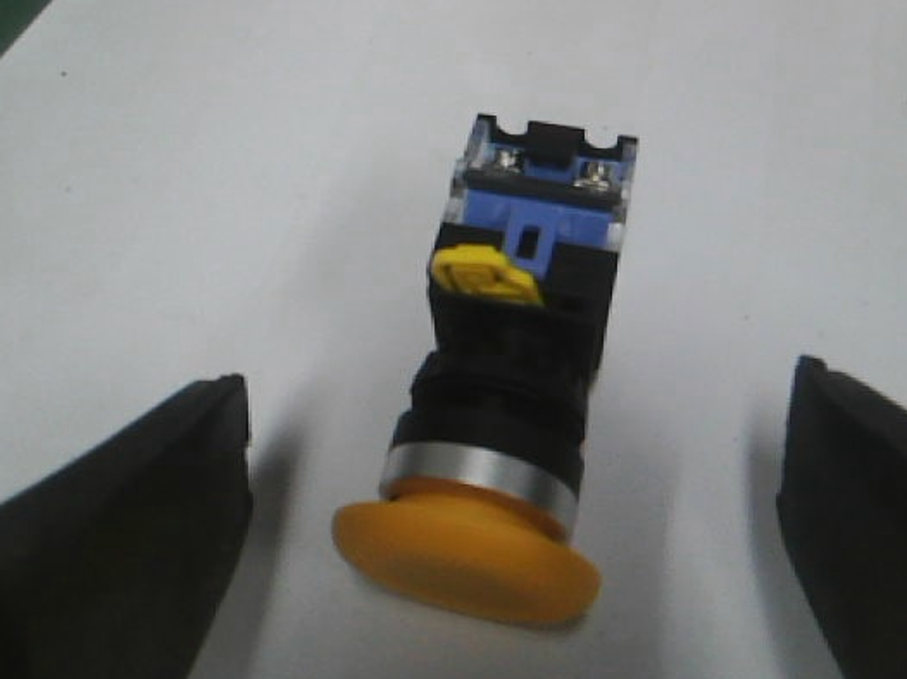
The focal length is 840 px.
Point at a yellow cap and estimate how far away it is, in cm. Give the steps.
Location: (454, 547)
Endpoints: (337, 515), (598, 584)
Apparent size = √((598 - 337)² + (584 - 515)²) = 270 px
Physical size ≈ 3.7 cm
Distance from the camera = focal length × physical size / apparent size = 840 × 3.7 / 270 = 11.5 cm
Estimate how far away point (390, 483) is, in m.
0.119
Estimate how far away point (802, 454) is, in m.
0.107
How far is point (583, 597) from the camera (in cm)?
11.6
